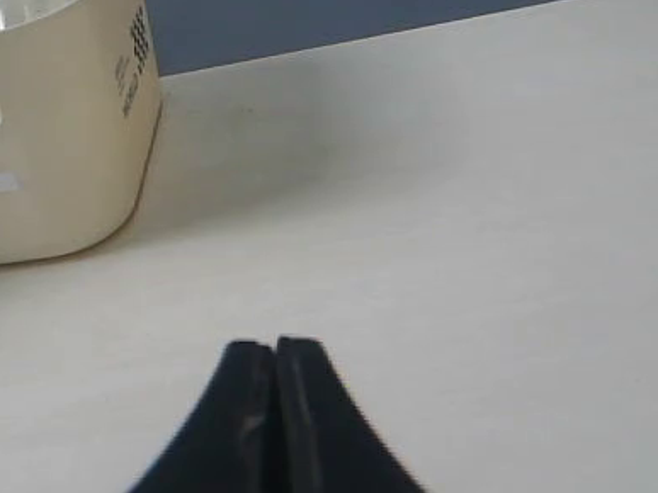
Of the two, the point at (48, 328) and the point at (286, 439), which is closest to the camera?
the point at (286, 439)
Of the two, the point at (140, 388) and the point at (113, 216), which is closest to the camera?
the point at (140, 388)
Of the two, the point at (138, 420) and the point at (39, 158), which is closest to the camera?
the point at (138, 420)
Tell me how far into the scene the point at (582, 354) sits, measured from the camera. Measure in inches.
around 14.8 in
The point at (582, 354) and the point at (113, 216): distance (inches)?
around 10.6 in
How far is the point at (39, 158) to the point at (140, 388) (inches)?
around 5.4 in
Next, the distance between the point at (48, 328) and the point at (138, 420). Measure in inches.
around 3.6 in
